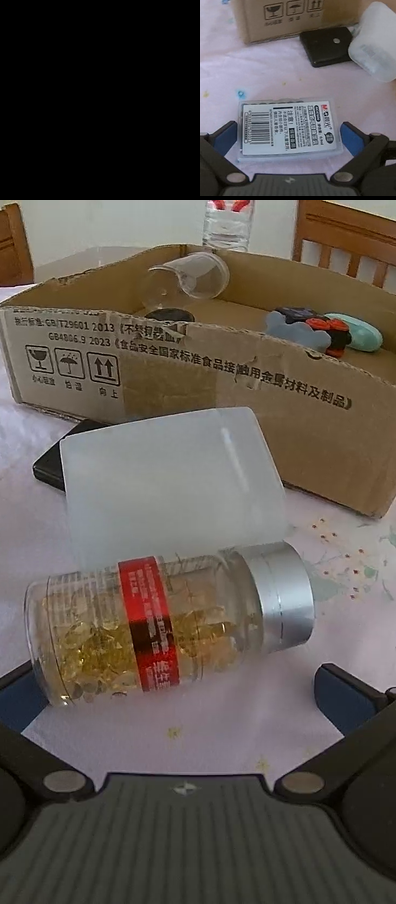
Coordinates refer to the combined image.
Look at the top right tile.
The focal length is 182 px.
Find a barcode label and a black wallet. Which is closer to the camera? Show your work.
Barcode label: pixel (288, 129), depth ≈ 14.7 cm
Black wallet: pixel (327, 48), depth ≈ 20.1 cm
Comparison: 14.7 < 20.1
Closer to the camera: barcode label
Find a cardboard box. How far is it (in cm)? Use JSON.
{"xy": [316, 4], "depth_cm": 18.8}
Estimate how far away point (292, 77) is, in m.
0.188
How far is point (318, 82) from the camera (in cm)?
18.6
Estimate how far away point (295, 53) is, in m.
0.204
